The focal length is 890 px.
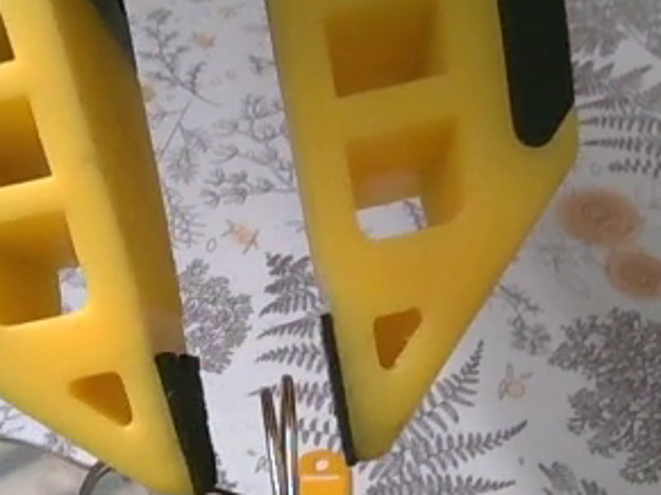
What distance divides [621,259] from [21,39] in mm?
381

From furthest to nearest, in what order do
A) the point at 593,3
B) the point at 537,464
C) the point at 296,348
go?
the point at 593,3 → the point at 296,348 → the point at 537,464

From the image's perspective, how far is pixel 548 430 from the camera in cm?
35.8

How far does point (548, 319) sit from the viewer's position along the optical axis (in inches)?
15.67

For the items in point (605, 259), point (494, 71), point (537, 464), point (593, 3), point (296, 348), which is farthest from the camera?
point (593, 3)

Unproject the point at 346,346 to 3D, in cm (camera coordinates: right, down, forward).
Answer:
(0.1, 1.0, 8.8)

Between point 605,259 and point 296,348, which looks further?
point 605,259

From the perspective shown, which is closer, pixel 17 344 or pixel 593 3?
pixel 17 344

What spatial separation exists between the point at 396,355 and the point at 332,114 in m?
0.026

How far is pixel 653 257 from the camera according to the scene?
422 millimetres

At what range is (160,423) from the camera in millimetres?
89

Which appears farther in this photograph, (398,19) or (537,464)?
(537,464)

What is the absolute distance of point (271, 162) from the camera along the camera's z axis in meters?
0.483

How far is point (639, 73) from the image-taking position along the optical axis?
529mm

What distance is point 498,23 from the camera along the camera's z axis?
0.083 m

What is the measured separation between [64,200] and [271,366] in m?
0.308

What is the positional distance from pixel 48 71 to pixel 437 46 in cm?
3.7

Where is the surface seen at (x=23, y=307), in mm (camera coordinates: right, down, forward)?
(-32, 6, 91)

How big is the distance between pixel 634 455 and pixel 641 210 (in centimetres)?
14.3

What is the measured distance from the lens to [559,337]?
0.391 m

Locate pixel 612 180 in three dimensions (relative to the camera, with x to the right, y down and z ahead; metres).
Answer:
(0.143, -0.035, 0.462)

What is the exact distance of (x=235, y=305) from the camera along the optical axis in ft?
1.343
